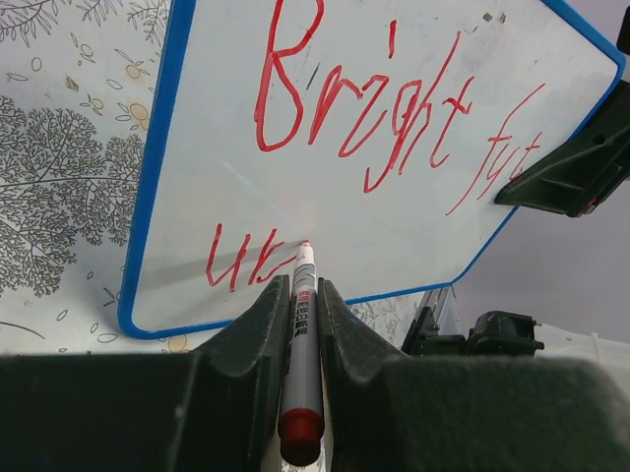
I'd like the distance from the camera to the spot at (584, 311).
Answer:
Approximately 0.701 metres.
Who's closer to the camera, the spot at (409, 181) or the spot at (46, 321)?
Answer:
The spot at (46, 321).
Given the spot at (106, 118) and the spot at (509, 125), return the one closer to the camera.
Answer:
The spot at (106, 118).
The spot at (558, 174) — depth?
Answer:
Approximately 0.298 metres.
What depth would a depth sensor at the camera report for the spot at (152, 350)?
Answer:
Approximately 0.200 metres.
